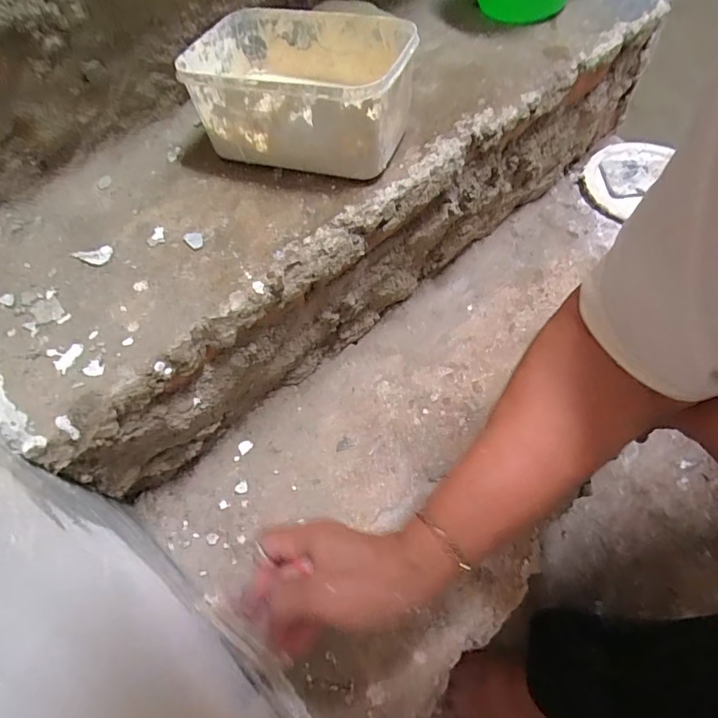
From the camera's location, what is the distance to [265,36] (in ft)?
1.549

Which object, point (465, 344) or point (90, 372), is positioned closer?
point (90, 372)

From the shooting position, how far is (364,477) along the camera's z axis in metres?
0.513

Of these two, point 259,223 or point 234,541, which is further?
point 234,541

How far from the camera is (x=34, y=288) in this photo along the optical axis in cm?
40.0

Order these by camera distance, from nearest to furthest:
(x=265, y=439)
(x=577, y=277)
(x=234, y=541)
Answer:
(x=234, y=541)
(x=265, y=439)
(x=577, y=277)

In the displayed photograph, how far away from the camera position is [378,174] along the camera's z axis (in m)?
0.437

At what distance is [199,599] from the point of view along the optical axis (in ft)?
1.474

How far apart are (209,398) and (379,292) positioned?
0.219 m

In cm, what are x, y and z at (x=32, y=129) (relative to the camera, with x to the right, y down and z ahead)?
(-29.3, -20.6, 43.4)

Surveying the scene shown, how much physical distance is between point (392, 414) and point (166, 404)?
0.806 feet

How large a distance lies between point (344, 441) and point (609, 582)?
16.62 inches

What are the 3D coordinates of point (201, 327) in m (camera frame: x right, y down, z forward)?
(-0.123, -0.025, 0.380)

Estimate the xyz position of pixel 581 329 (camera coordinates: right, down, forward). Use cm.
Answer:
(15.1, -2.0, 32.0)

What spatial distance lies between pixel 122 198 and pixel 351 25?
26.8 cm

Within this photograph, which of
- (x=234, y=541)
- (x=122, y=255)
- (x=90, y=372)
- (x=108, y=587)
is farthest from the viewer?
(x=234, y=541)

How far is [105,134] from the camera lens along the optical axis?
1.564 ft

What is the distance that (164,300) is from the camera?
38.4 cm

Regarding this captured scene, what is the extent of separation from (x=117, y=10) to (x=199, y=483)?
438mm

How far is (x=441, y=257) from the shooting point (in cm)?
60.8

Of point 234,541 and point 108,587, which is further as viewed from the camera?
point 234,541

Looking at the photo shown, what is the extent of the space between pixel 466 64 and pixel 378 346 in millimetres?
347

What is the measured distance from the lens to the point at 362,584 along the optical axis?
0.300m
